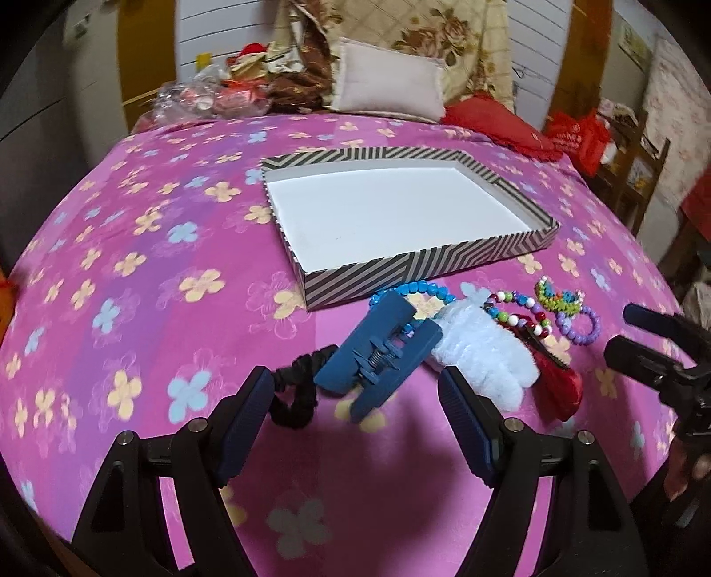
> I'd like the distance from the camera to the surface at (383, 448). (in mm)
Approximately 146 millimeters
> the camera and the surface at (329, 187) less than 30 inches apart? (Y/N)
Y
